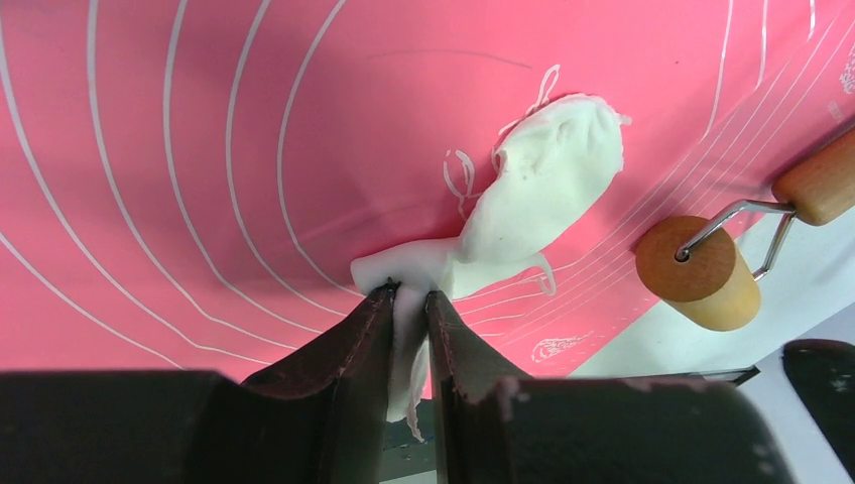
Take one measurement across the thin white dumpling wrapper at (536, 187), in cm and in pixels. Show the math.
Real size ≈ 6.4 cm
Edges: (478, 261), (605, 102)
Apparent size = √((605 - 478)² + (261 - 102)²) = 203 px
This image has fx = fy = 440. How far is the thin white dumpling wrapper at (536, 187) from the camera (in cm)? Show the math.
Depth = focal length · real size / apparent size = 440 · 6.4 / 203 = 13.9 cm
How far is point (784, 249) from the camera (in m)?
0.304
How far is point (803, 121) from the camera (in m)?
0.185
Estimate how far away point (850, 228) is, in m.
0.324
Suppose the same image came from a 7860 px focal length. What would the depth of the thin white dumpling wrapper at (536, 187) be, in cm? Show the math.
Depth = focal length · real size / apparent size = 7860 · 6.4 / 203 = 247.8 cm
